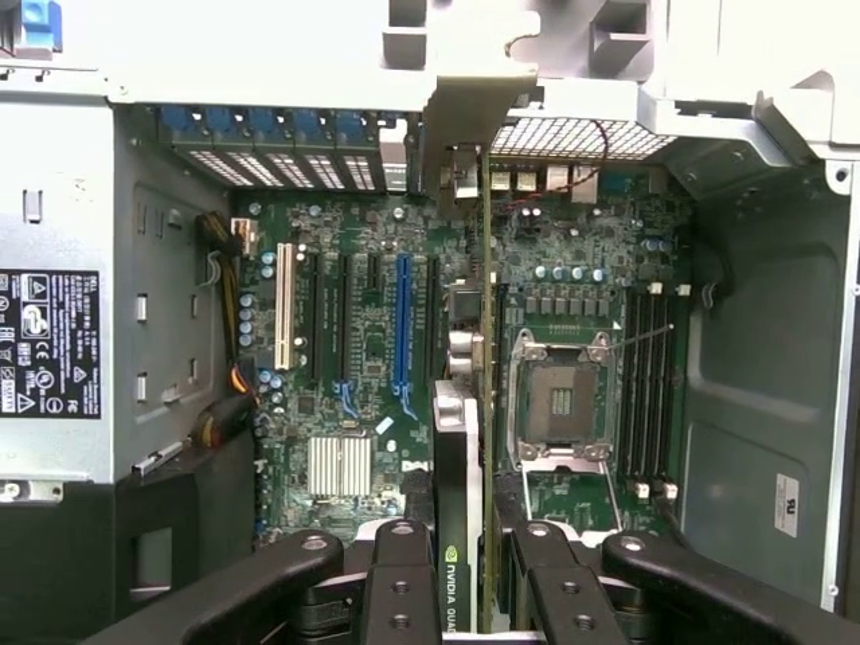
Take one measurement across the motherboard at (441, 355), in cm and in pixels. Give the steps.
Physical size ≈ 30.8 cm
Opposite edges: (255, 363), (682, 346)
Size in pixels = √((682 − 255)² + (363 − 346)²) = 427 px
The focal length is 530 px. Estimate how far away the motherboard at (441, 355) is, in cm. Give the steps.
Distance from the camera = focal length × physical size ÷ size in pixels = 530 × 30.8 ÷ 427 = 38.2 cm
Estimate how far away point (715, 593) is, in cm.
8.5
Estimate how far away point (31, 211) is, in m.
0.223
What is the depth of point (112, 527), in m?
0.232
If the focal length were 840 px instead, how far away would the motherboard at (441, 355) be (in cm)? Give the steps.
Distance from the camera = focal length × physical size ÷ size in pixels = 840 × 30.8 ÷ 427 = 60.6 cm
